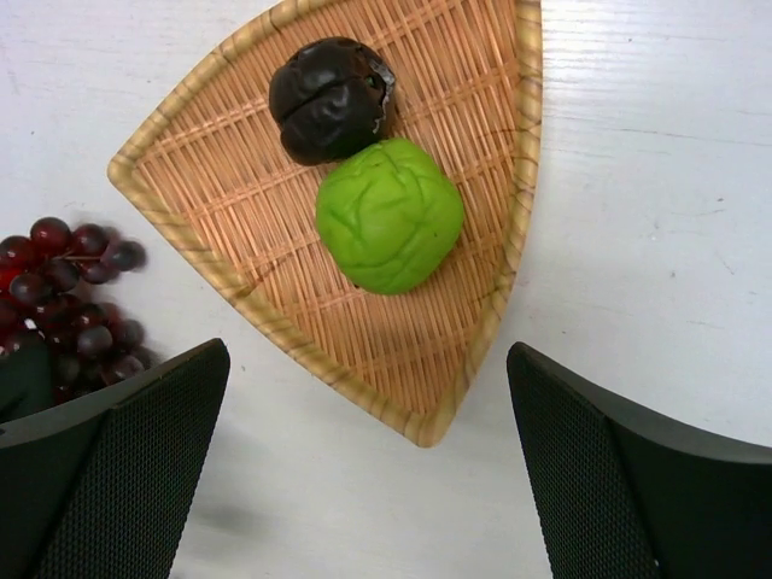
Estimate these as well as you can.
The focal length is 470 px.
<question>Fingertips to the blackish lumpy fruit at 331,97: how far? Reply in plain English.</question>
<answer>The straight-line distance between the gripper tips and the blackish lumpy fruit at 331,97 is 0.117 m.</answer>
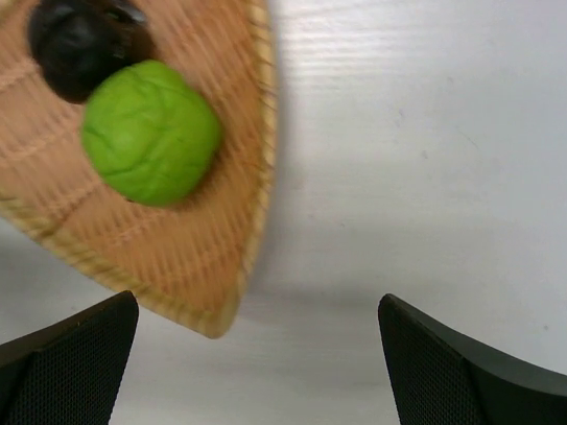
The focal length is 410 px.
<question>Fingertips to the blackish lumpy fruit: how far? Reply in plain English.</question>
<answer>The straight-line distance between the gripper tips and the blackish lumpy fruit is 0.153 m.</answer>
